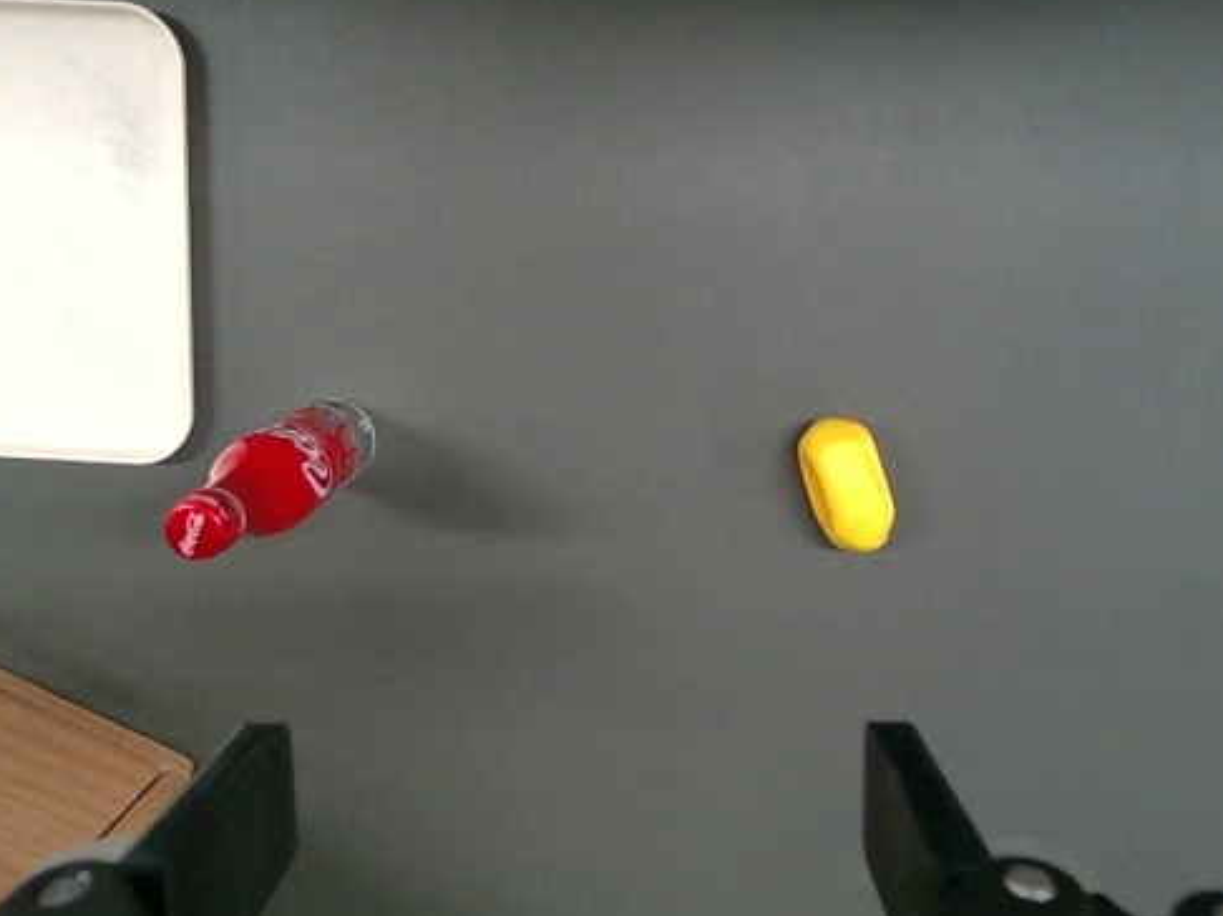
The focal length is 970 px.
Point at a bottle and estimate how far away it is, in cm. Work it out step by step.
Location: (278, 471)
Endpoints: (239, 439), (299, 523)
Size in the image = √((299 − 239)² + (523 − 439)²) = 103 px
Actual size ≈ 5.1 cm
Distance = focal length × actual size / size in the image = 970 × 5.1 / 103 = 48.0 cm
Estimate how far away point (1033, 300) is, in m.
0.576
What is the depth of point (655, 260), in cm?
57.3
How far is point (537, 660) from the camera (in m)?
0.618
